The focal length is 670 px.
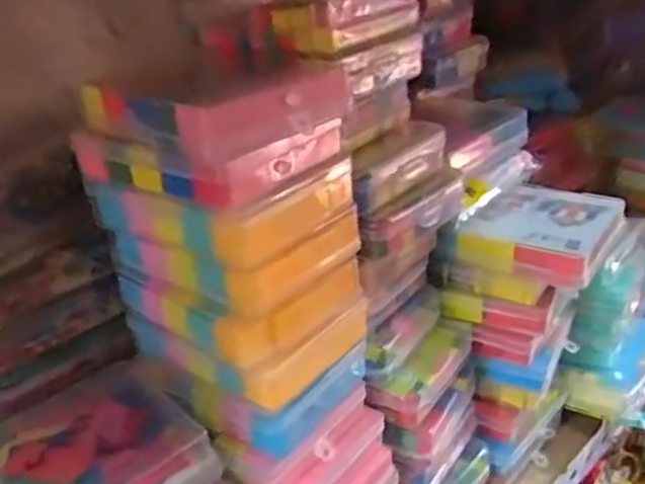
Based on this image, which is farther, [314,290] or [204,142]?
[314,290]

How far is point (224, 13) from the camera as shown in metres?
0.363

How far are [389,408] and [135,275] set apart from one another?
172mm

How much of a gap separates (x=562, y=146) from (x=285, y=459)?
47.5 cm

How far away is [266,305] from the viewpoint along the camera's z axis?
0.318 meters

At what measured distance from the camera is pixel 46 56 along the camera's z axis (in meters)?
0.462

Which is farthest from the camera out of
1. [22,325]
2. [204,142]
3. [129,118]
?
[22,325]

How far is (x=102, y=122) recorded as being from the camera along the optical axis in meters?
0.316

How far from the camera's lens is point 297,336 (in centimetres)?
33.8

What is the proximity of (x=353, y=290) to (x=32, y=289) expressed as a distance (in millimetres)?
183

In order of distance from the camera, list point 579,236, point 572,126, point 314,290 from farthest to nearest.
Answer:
point 572,126, point 579,236, point 314,290

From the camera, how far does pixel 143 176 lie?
0.989 feet

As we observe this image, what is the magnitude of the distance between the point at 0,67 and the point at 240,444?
11.53 inches

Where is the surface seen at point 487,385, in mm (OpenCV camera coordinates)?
(121, 105, 491)

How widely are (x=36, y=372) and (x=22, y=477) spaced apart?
3.65 inches

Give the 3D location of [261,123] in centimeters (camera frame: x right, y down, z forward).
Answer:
(-2.5, -4.9, 27.9)

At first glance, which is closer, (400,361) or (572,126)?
(400,361)

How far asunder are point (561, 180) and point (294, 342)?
480 millimetres

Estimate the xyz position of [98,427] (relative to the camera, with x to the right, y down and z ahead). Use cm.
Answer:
(-11.5, 9.5, 34.5)

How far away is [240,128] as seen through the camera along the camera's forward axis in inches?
10.79

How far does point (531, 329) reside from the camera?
447mm

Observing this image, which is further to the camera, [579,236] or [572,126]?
[572,126]

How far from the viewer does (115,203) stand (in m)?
0.335
